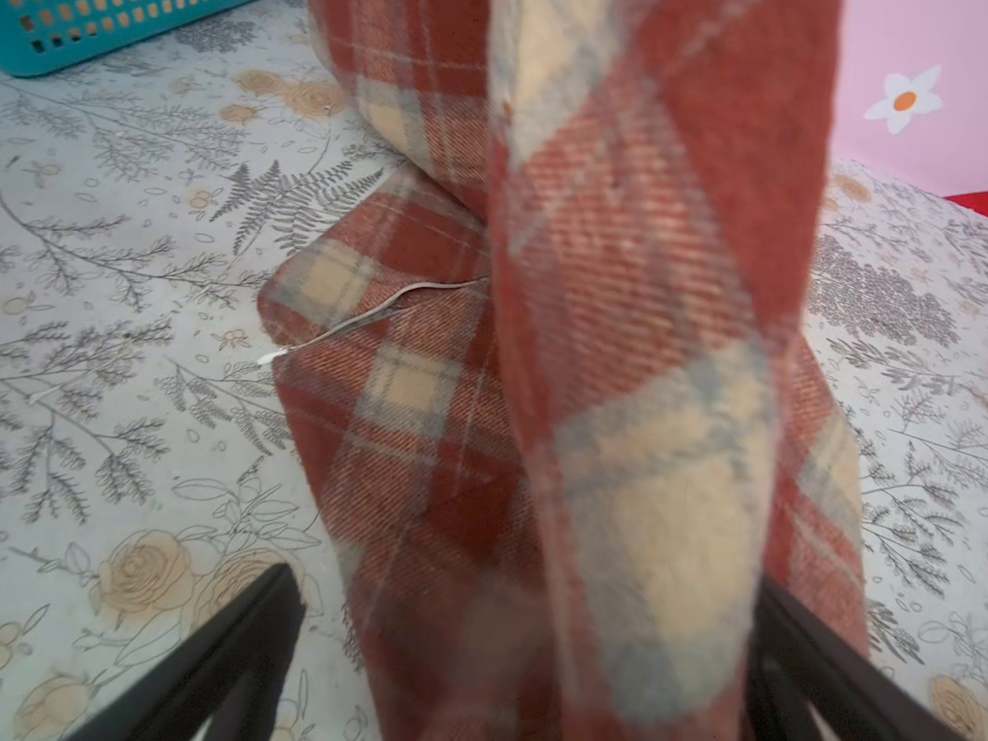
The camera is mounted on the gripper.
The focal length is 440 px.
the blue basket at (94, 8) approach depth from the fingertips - 28 centimeters
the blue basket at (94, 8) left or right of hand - left
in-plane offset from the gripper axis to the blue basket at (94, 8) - left: 26 centimeters and up: 14 centimeters
